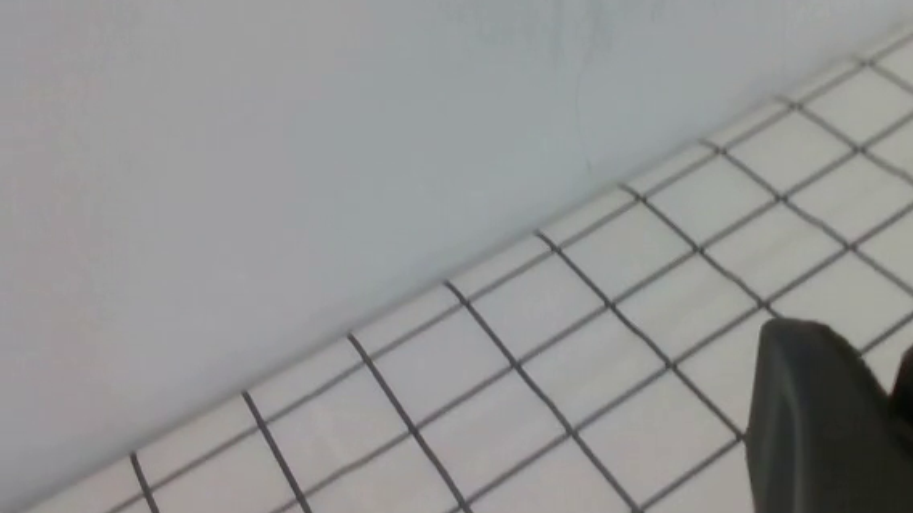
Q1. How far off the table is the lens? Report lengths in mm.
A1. 319 mm

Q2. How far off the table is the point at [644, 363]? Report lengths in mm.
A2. 0 mm

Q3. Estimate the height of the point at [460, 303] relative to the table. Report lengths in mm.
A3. 0 mm

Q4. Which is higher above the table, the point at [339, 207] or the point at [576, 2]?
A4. the point at [576, 2]

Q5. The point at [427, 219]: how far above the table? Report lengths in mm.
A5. 34 mm

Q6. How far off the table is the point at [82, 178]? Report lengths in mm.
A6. 128 mm

